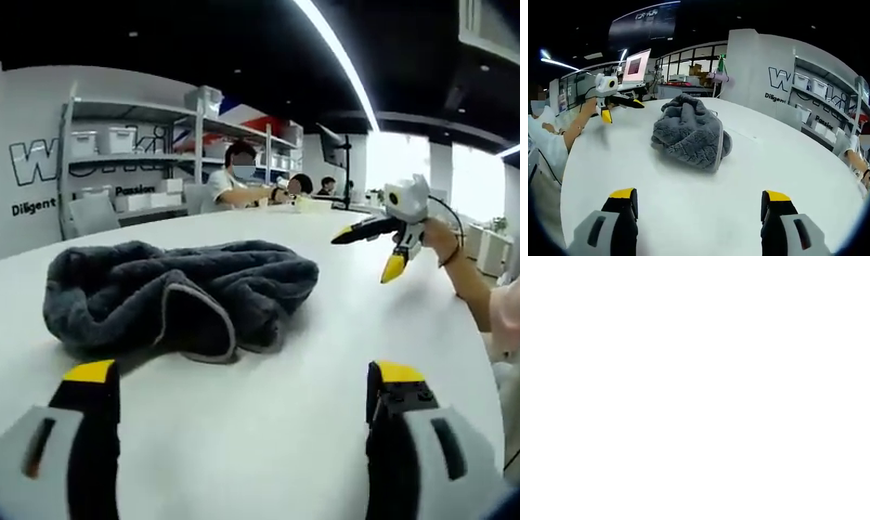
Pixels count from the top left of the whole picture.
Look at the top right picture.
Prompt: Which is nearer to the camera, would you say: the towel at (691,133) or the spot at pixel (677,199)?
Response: the spot at pixel (677,199)

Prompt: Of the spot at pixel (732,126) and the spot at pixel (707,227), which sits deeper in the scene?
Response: the spot at pixel (732,126)

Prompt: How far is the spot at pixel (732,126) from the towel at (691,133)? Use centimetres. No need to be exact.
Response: 30 centimetres

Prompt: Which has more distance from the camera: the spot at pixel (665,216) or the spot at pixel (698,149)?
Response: the spot at pixel (698,149)

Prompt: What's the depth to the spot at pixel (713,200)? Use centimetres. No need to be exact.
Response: 15 centimetres

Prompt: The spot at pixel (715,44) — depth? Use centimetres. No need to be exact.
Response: 303 centimetres

